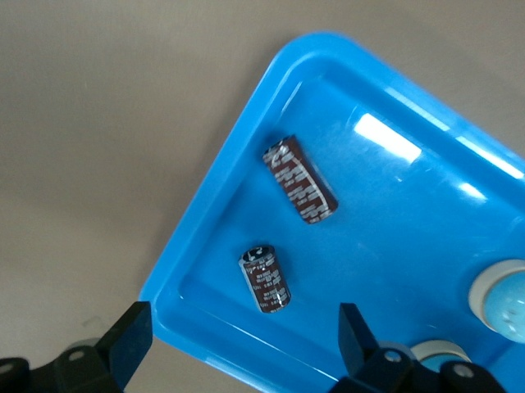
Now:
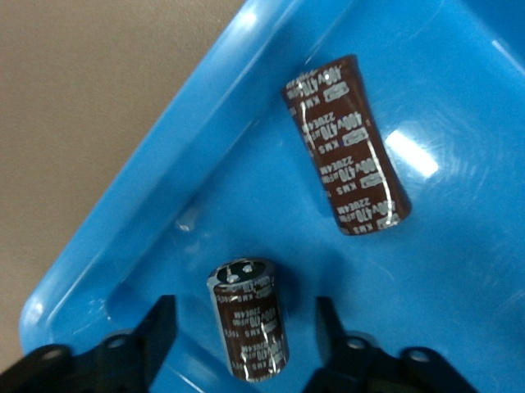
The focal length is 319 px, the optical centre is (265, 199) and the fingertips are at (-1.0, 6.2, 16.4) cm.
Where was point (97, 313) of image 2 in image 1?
[173, 295]
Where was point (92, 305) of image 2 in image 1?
[170, 291]
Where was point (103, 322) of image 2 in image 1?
[178, 300]
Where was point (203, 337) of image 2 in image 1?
[240, 297]
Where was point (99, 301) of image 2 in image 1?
[174, 288]
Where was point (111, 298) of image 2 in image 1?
[181, 285]
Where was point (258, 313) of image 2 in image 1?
[269, 273]
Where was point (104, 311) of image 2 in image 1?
[177, 293]
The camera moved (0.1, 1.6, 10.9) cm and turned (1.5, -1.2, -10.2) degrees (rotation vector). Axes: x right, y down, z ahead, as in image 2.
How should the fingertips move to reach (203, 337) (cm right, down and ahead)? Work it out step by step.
Match in image 1: (240, 297)
Lens distortion: small
Without the rotation = (240, 297) rotated by (-1.5, 1.2, 10.2) degrees = (229, 301)
Disparity in y = 301 - 337 = -36 px
Pixels from centre = 301 - 199 = 102 px
Depth = (focal length × move down - pixels from centre × move ahead) / disparity = (319 × 1.6 - 102 × 10.9) / (-36) = (510.4 - 1111.8) / (-36) = -601.4 / (-36) = 16.7 cm
Right of the camera = (x - centre x) × depth / focal length = (203 - 265) × 16.7 / 319 = -3.2 cm
Down from the camera = (y - centre y) × depth / focal length = (337 - 199) × 16.7 / 319 = 7.2 cm
From the fingertips = (right, down, depth) - fingertips = (-3.2, 7.2, 16.7) - (-1.0, 6.2, 16.4) = (-2.2, 1.0, 0.3) cm
Is that point where the fingertips would close? maybe
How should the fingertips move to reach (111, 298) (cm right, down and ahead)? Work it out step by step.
Match in image 1: (181, 285)
Lens distortion: small
Without the rotation = (181, 285) rotated by (-1.5, 1.2, 10.2) degrees = (173, 278)
Disparity in x = 173 - 111 = 62 px
Pixels from centre = 173 - 265 = -92 px
Depth = (focal length × move right - pixels from centre × move ahead) / disparity = (319 × 0.1 - (-92) × 10.9) / 62 = (31.9 - (-1002.8)) / 62 = 1034.7 / 62 = 16.7 cm
Right of the camera = (x - centre x) × depth / focal length = (111 - 265) × 16.7 / 319 = -8.1 cm
Down from the camera = (y - centre y) × depth / focal length = (298 - 199) × 16.7 / 319 = 5.2 cm
From the fingertips = (right, down, depth) - fingertips = (-8.1, 5.2, 16.7) - (-1.0, 6.2, 16.4) = (-7.1, -1.0, 0.3) cm
Is that point where the fingertips would close? no
